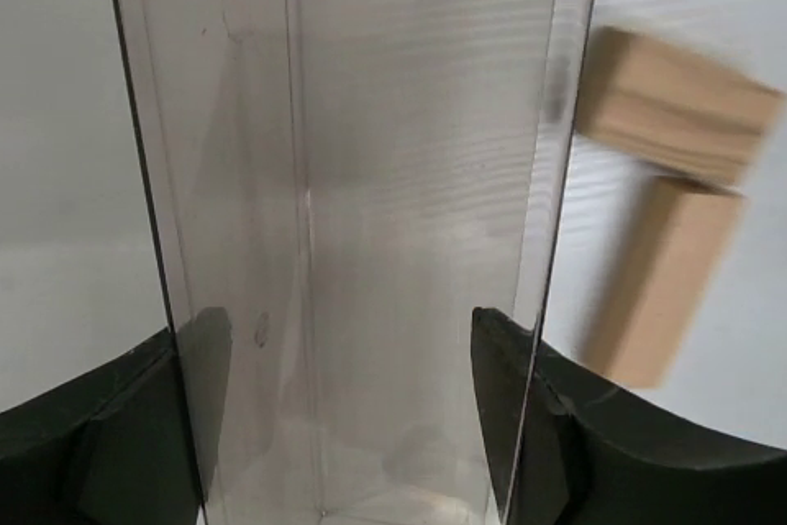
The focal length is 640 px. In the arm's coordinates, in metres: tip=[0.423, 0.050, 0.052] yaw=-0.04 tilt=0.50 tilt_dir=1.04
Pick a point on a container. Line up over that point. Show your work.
Container: at (354, 20)
Spot straight below the gripper: (320, 257)
Offset right in the picture: about 0.012 m
Offset up in the picture: about 0.063 m
Picture right, in the arm's axes = (cos(yaw), sin(yaw)) = (cos(-0.04), sin(-0.04)) = (0.999, -0.040)
Picture up, in the arm's axes = (-sin(yaw), cos(yaw)) = (0.040, 0.999)
Move = offset right * picture right + offset up * picture up = 0.012 * (0.999, -0.040) + 0.063 * (0.040, 0.999) = (0.015, 0.062) m
New position = tip + move = (0.423, 0.050) + (0.015, 0.062) = (0.438, 0.112) m
Distance to move = sqrt(0.015^2 + 0.062^2) = 0.064 m
Lined up to begin with (within 0.02 m)? 0.064 >= 0.02, so no
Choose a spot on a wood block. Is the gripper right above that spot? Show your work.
Wood block: at (686, 220)
Spot straight below the gripper: (320, 257)
Offset right in the picture: about 0.113 m
Offset up in the picture: about 0.002 m
Picture right, in the arm's axes = (cos(yaw), sin(yaw)) = (cos(-0.04), sin(-0.04)) = (0.999, -0.040)
Picture up, in the arm's axes = (-sin(yaw), cos(yaw)) = (0.040, 0.999)
Move = offset right * picture right + offset up * picture up = 0.113 * (0.999, -0.040) + 0.002 * (0.040, 0.999) = (0.113, -0.003) m
New position = tip + move = (0.423, 0.050) + (0.113, -0.003) = (0.536, 0.047) m
Distance to move = sqrt(0.113^2 + (-0.003)^2) = 0.113 m
Lined up (within 0.02 m)? 0.113 >= 0.02, so no
